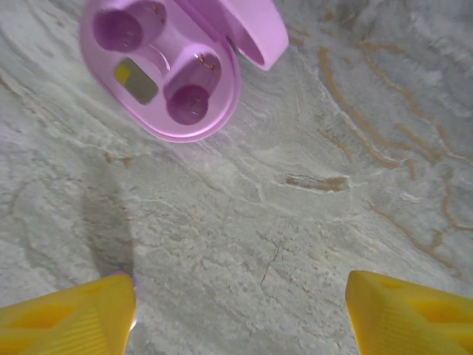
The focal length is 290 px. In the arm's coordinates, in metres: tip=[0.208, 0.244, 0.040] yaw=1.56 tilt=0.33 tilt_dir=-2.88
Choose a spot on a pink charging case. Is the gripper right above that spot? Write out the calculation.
Pink charging case: at (161, 55)
Spot straight below the gripper: (246, 254)
Offset right in the picture: about -0.024 m
Offset up in the picture: about 0.075 m
Picture right, in the arm's axes = (cos(yaw), sin(yaw)) = (cos(1.56), sin(1.56)) = (0.011, 1.000)
Picture up, in the arm's axes = (-sin(yaw), cos(yaw)) = (-1.000, 0.011)
Move = offset right * picture right + offset up * picture up = -0.024 * (0.011, 1.000) + 0.075 * (-1.000, 0.011) = (-0.075, -0.023) m
Target = tip + move = (0.208, 0.244) + (-0.075, -0.023) = (0.133, 0.221) m
Distance to move = sqrt((-0.075)^2 + (-0.023)^2) = 0.078 m
Lined up (within 0.02 m)? 0.078 >= 0.02, so no
